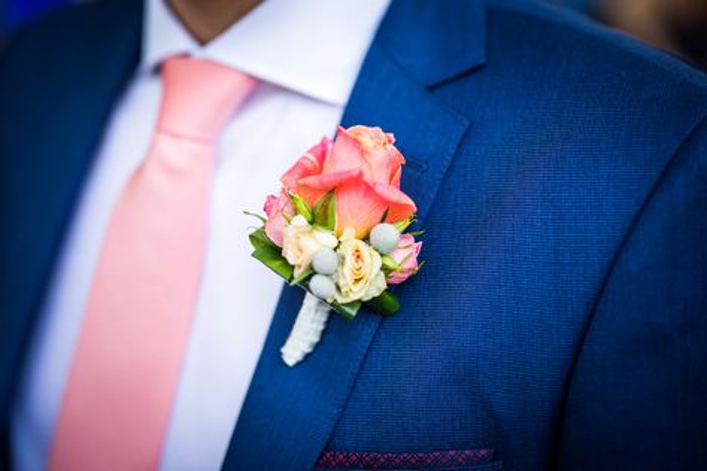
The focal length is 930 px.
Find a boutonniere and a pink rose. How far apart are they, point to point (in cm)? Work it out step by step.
Boutonniere: pixel (340, 233), depth ≈ 37.6 cm
Pink rose: pixel (354, 178), depth ≈ 36.6 cm
Offset across the image ≈ 2.2 cm
Depth offset = 37.6 − 36.6 = 1.0 cm
Straight-line distance = √(offset across the image² + depth offset²) = √(2.2² + 1.0²) = 2.4 cm
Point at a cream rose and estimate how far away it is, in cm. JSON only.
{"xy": [358, 270], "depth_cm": 36.7}
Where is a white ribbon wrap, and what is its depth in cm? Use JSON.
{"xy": [306, 330], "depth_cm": 40.9}
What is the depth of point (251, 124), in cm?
48.7
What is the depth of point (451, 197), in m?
0.424
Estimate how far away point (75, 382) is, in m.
0.471
